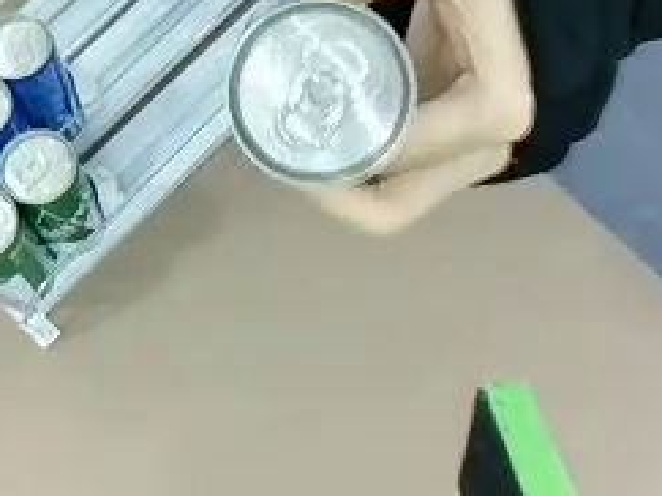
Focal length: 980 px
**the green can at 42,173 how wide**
1.9 inches.

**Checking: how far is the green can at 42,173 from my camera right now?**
24.9 inches.

